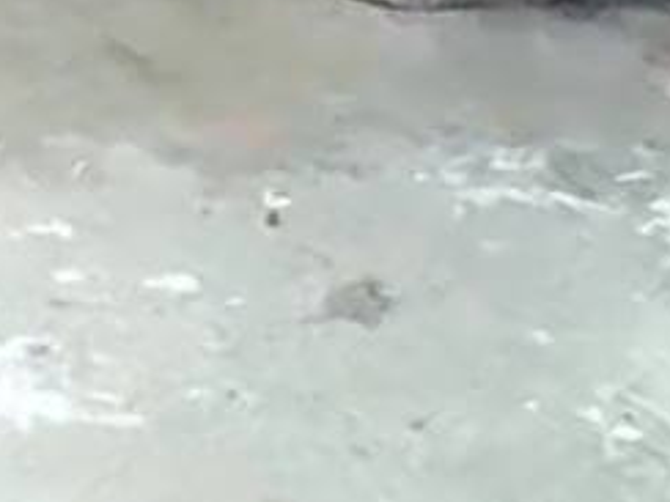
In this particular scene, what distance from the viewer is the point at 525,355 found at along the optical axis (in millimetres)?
998

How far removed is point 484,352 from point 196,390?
0.17 metres

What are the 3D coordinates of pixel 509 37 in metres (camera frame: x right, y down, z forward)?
(0.188, -0.231, 1.889)

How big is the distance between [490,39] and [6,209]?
79.6 centimetres

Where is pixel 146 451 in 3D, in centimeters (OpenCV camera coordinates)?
(-8.8, 9.4, 84.8)

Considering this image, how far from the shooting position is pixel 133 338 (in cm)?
99.5

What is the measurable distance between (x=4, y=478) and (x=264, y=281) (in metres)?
0.29

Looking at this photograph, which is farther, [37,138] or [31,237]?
[37,138]

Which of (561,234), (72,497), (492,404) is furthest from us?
(561,234)

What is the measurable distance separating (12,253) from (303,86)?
52.4 centimetres

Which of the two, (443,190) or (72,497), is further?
(443,190)

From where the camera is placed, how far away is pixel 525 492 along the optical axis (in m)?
0.83

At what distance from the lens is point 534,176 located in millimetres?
1332

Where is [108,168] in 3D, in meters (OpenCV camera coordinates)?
(-0.167, -0.061, 1.316)

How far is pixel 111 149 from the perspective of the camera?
135.2 centimetres

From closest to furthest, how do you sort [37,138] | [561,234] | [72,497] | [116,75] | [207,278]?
[72,497] → [207,278] → [561,234] → [37,138] → [116,75]

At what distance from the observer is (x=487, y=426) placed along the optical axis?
903 millimetres

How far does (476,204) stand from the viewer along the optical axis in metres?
1.26

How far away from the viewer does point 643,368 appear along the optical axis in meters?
0.99

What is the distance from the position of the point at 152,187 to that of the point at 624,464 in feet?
1.70

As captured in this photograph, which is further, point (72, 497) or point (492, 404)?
point (492, 404)

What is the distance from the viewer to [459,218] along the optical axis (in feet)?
4.03

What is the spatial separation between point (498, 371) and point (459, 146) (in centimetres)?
45.9
